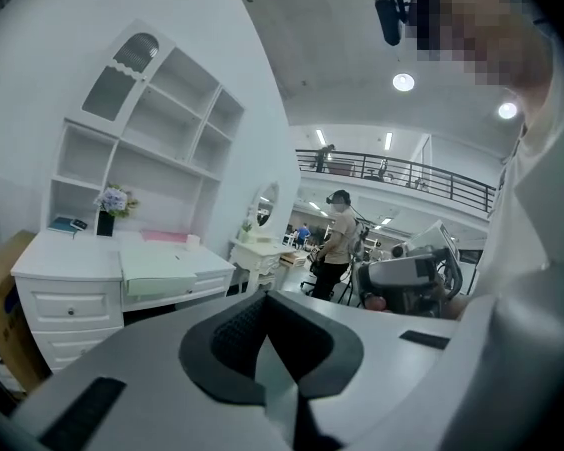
Does the camera see the shelf seen at (154, 126) from a shorter distance than the spot at pixel (227, 116)? yep
Which one is more in the foreground, the spot at pixel (216, 113) or the spot at pixel (295, 280)? the spot at pixel (216, 113)
Distance of the spot at pixel (231, 224) from the lens (m)? 1.51 meters
Please tell me the depth of the spot at pixel (313, 199) as seen from the camera. Report lengths in m. 5.08 meters
By what amount is the spot at pixel (274, 236) deeper than the spot at pixel (189, 179) (m)? 1.26 meters
